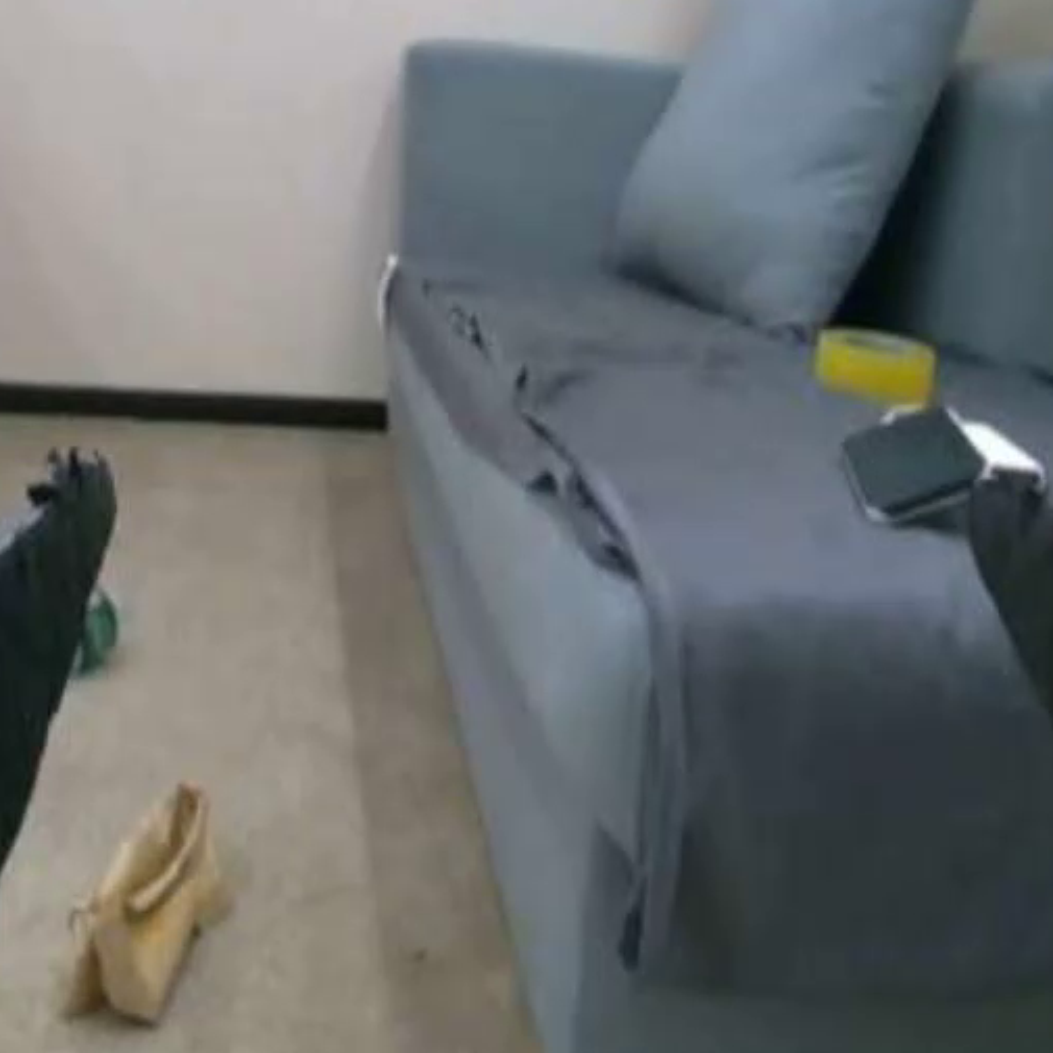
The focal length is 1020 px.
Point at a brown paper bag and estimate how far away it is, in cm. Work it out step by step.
Pixel: (159, 895)
Edges: (102, 882), (191, 939)
Size in pixels = sqrt((191 - 102)^2 + (939 - 882)^2) = 106 px
Real size: about 7.5 cm
Distance = focal length * real size / size in pixels = 1020 * 7.5 / 106 = 72.2 cm
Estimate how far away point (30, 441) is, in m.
1.819
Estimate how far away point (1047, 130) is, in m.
1.171
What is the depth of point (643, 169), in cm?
171.5
